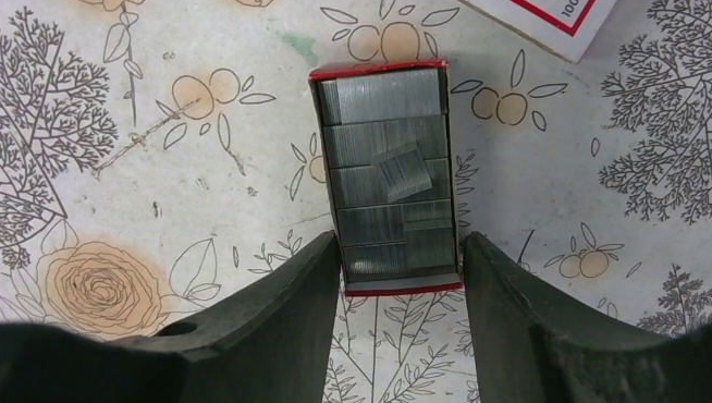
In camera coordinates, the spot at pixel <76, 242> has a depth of 0.161 m.
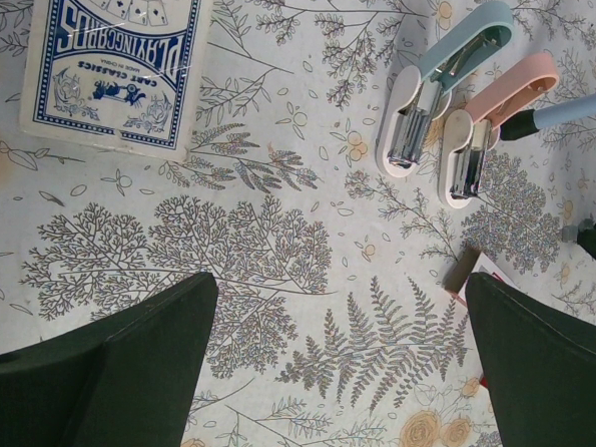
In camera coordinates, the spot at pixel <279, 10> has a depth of 0.232 m.
